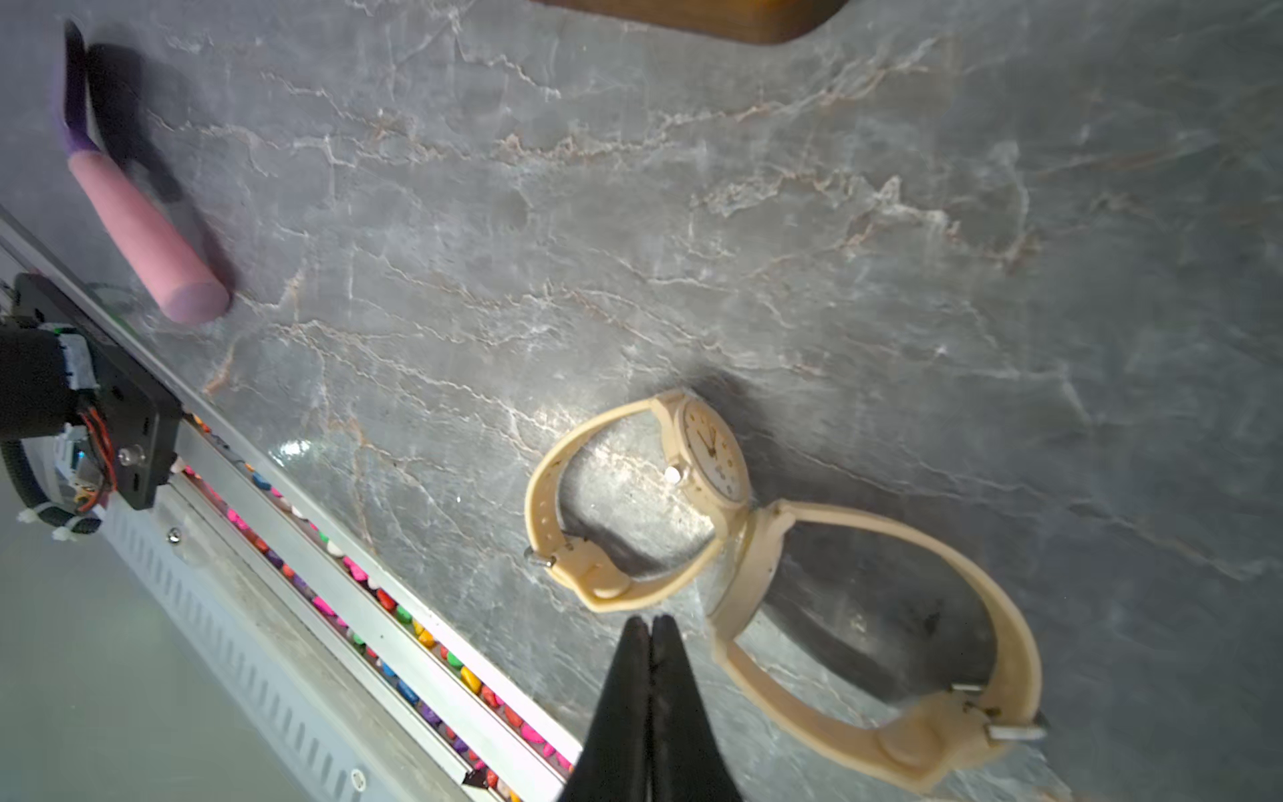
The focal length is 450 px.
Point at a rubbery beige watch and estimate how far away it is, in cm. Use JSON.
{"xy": [705, 469], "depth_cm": 11.4}
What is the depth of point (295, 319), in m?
0.213
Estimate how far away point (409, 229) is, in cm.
18.4
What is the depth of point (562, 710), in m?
0.167
